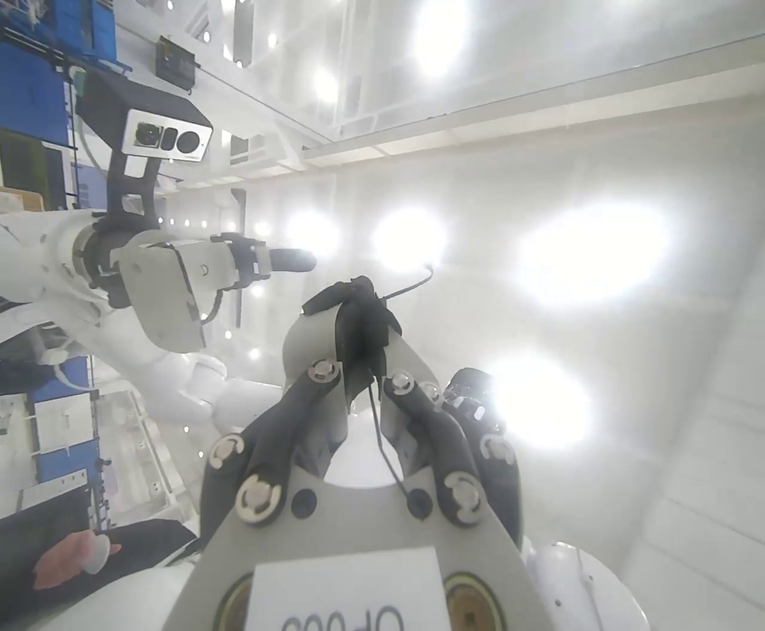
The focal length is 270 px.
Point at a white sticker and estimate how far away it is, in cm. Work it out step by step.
Position in the image: (391, 590)
Edges: (252, 589), (443, 589)
Apparent size = 443 - 252 = 191 px
True size ≈ 3.4 cm
Depth = focal length * true size / apparent size = 270 * 3.4 / 191 = 4.8 cm
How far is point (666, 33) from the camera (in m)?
3.112
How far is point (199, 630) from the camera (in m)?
0.045
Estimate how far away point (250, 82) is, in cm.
474.0
